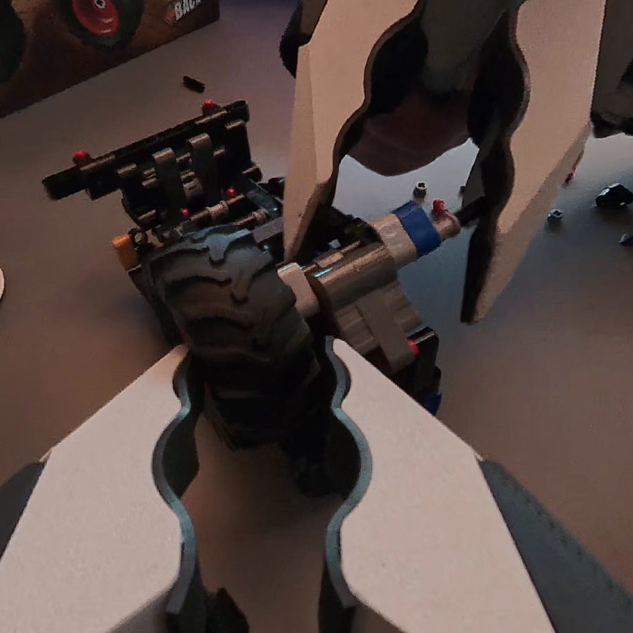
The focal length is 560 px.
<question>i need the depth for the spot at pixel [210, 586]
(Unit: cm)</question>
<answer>18.2 cm.</answer>
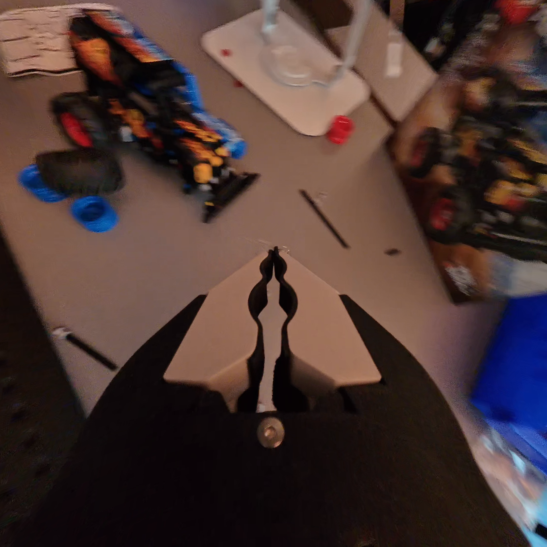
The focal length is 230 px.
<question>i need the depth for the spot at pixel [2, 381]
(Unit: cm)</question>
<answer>17.0 cm.</answer>
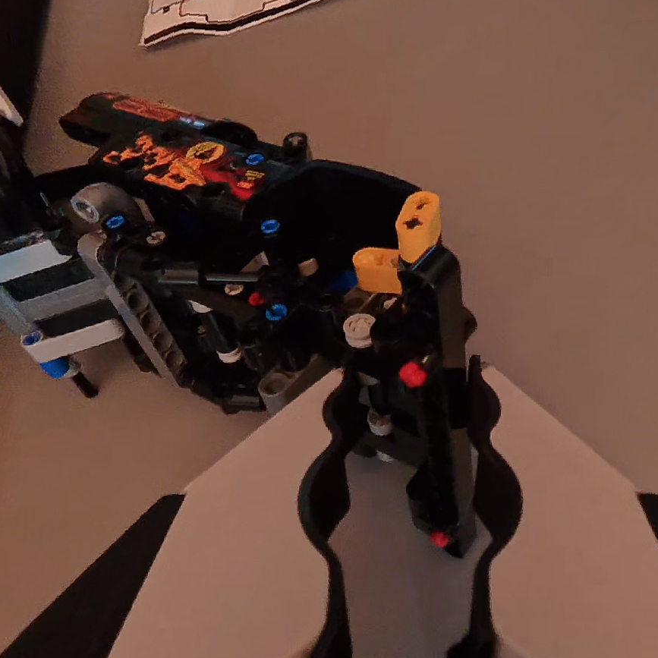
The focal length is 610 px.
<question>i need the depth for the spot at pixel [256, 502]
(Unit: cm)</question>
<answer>9.0 cm.</answer>
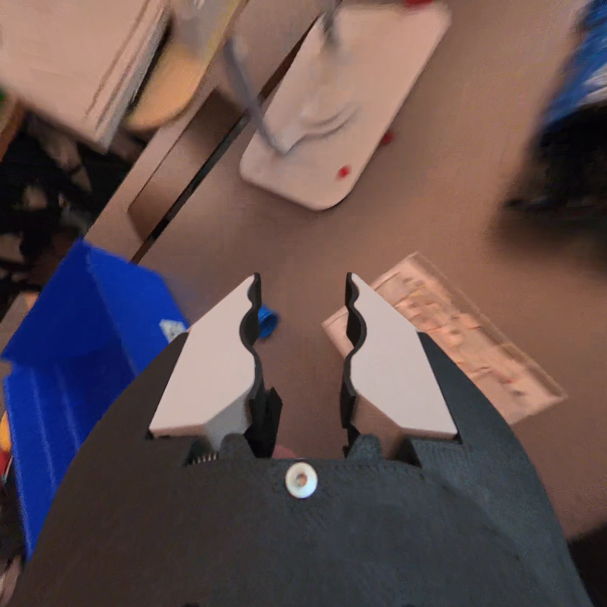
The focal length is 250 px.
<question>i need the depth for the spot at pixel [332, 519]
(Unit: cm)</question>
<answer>4.4 cm.</answer>
